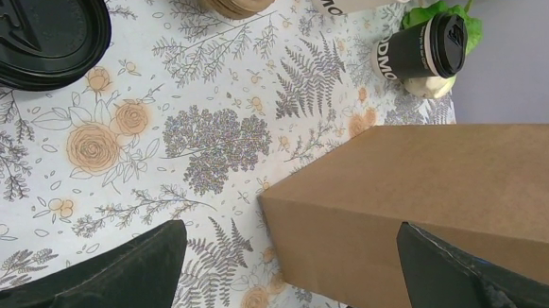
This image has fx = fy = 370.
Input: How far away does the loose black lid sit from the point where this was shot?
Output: 235 millimetres
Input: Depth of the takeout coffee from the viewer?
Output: 498 millimetres
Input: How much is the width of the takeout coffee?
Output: 74 millimetres
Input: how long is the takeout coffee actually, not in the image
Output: 130 millimetres
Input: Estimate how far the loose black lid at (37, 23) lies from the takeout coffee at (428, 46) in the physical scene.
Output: 442 millimetres
